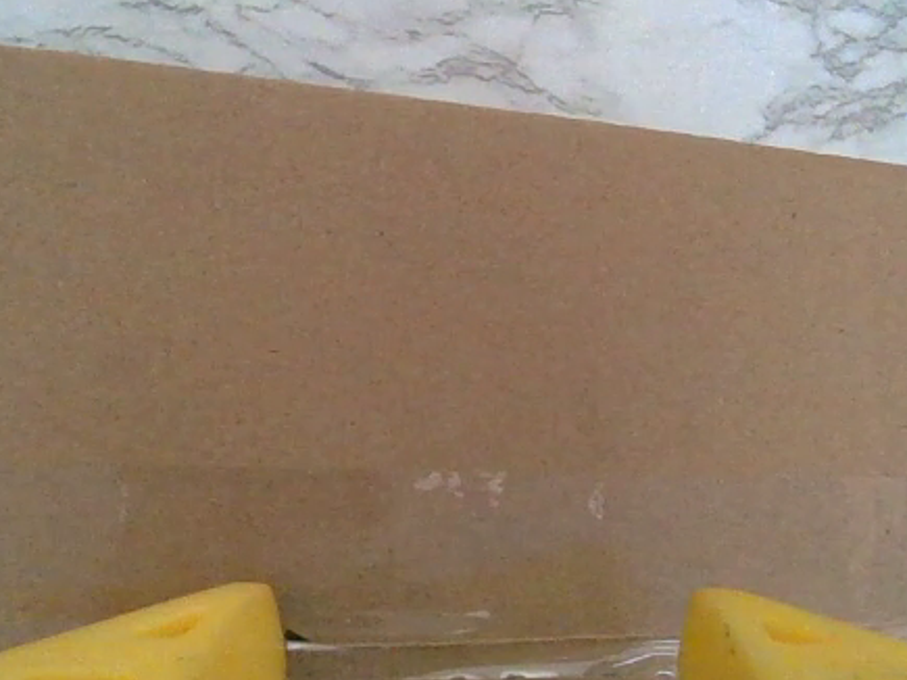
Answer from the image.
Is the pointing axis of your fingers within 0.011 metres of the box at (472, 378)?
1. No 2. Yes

1

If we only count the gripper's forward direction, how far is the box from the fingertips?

0.017 metres

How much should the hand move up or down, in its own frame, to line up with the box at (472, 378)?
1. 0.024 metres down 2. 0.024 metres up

2

